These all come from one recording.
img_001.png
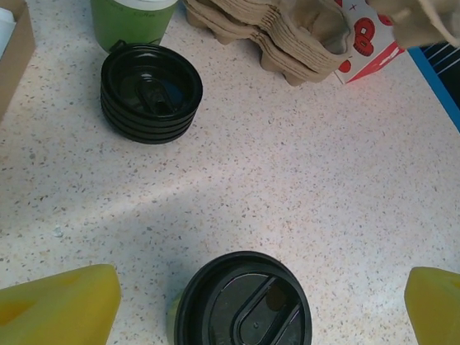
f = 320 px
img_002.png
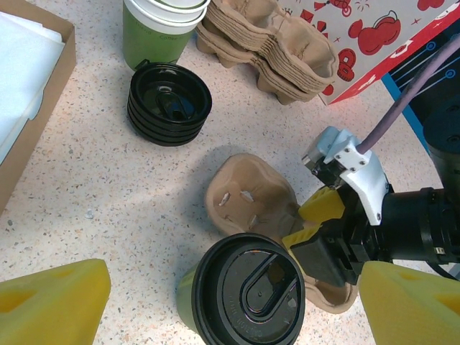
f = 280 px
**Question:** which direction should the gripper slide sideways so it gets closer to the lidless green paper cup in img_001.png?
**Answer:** left

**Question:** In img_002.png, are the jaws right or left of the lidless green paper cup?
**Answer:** right

